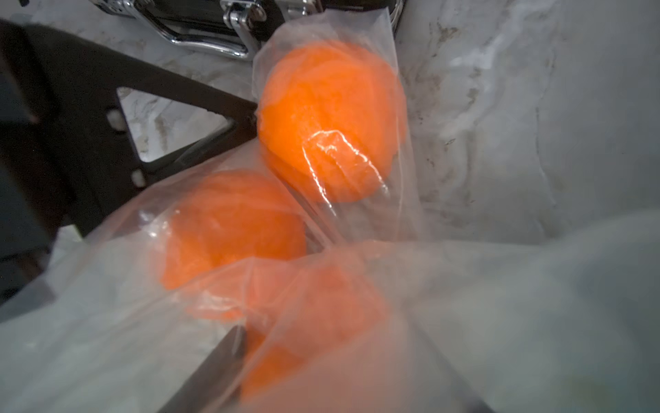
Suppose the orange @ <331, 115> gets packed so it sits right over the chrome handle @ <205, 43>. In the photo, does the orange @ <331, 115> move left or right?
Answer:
left
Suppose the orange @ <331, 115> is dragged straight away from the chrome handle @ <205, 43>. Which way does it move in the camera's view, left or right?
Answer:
right
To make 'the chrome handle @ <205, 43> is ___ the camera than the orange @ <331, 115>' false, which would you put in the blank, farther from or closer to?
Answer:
closer to
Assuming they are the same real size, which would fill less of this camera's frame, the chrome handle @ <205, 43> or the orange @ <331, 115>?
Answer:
the chrome handle
